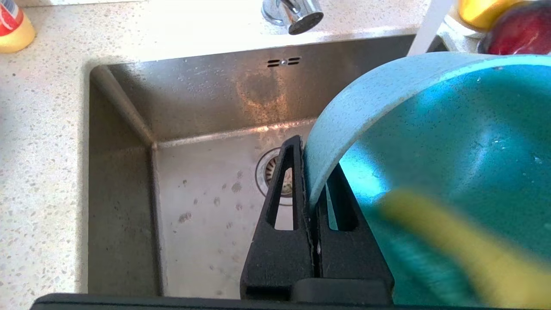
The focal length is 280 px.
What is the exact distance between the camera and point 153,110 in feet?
1.443

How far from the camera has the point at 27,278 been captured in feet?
0.783

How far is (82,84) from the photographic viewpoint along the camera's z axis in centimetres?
32.2

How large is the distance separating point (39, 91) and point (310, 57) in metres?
0.341

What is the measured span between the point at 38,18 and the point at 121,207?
0.868 feet

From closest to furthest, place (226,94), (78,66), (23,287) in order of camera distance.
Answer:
1. (23,287)
2. (78,66)
3. (226,94)

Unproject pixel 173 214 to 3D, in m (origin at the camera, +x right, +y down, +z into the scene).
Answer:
(-0.176, 0.096, 0.484)

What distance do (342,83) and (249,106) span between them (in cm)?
16.7

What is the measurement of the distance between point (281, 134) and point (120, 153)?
29.0 centimetres

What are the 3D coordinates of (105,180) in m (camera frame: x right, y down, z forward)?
(-0.199, 0.025, 0.326)

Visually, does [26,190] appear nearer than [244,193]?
Yes

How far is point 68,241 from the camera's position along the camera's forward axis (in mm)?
255

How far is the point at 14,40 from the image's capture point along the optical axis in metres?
0.321

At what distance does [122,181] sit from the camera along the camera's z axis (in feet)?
1.232

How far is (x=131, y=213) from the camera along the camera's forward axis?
15.16 inches

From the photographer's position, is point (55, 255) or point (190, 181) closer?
point (55, 255)

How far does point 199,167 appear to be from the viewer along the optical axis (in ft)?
1.705

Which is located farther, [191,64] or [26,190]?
[191,64]

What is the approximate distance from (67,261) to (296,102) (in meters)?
0.396

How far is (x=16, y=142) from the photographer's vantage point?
28.4 centimetres

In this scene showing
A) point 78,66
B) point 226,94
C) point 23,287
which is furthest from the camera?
point 226,94

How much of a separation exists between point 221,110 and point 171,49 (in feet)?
0.459

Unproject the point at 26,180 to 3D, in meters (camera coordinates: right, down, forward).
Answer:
(-0.241, 0.021, 0.270)
